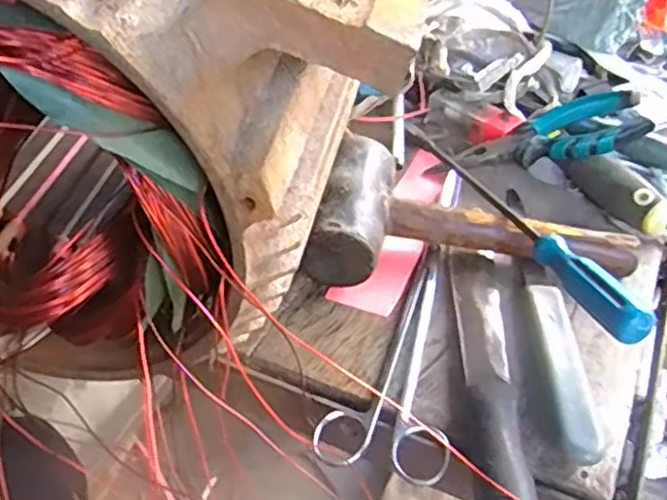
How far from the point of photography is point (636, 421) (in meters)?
0.380

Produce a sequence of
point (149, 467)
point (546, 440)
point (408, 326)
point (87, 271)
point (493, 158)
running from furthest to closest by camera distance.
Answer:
1. point (149, 467)
2. point (493, 158)
3. point (408, 326)
4. point (546, 440)
5. point (87, 271)

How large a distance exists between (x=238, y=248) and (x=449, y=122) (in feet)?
1.150

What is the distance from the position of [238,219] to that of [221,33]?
67mm

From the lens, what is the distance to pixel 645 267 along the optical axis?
1.490 ft

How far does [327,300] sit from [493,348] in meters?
0.108

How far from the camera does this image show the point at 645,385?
15.24 inches

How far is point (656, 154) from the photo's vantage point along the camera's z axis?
515 mm

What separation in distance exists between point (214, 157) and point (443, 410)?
0.673 ft

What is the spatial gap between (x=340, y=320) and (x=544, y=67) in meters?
0.295

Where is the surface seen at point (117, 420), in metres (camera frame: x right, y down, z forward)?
(-0.285, 0.225, 0.922)

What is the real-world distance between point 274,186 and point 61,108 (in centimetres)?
7.9

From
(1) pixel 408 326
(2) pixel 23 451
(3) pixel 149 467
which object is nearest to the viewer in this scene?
(1) pixel 408 326

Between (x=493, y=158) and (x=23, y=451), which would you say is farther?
(x=23, y=451)

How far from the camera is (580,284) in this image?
14.33 inches

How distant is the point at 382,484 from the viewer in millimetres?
945

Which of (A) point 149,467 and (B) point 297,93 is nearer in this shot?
(B) point 297,93

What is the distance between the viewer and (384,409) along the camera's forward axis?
37.4 cm

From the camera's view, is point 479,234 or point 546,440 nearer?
point 546,440

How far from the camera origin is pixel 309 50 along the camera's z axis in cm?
23.1

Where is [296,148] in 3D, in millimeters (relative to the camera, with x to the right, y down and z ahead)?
(-15, -41, 281)

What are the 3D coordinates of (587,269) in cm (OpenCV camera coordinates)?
(13.8, 1.1, 36.8)

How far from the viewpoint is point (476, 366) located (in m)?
0.376
